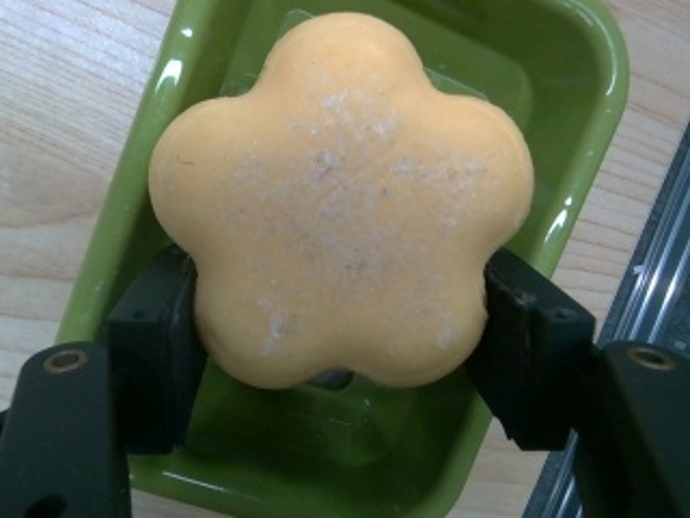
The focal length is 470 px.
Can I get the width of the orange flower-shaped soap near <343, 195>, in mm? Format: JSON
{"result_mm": 62}

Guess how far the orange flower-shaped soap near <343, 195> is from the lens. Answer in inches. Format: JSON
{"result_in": 2.8}

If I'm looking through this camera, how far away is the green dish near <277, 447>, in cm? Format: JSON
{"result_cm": 12.2}

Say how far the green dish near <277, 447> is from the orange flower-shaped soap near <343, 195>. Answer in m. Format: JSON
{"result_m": 0.078}

